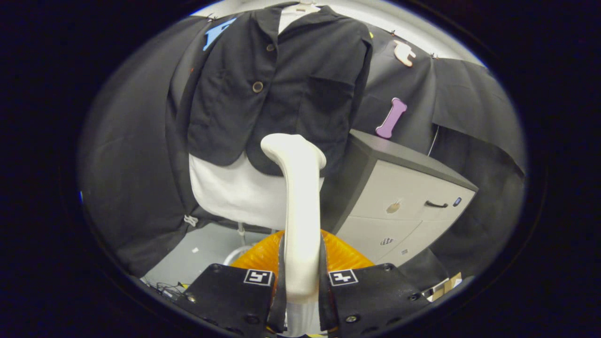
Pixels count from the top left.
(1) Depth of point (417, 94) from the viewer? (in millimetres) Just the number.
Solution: 667
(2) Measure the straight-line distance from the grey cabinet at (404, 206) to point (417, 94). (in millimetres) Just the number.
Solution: 951
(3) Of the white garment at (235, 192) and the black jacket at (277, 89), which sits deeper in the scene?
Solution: white garment
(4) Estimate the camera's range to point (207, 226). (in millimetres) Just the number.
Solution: 1112
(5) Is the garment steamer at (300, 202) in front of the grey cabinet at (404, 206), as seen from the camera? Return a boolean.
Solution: True
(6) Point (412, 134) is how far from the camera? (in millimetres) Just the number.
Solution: 808
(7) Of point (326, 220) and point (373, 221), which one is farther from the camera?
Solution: point (326, 220)
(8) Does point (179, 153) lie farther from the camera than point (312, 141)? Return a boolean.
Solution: True
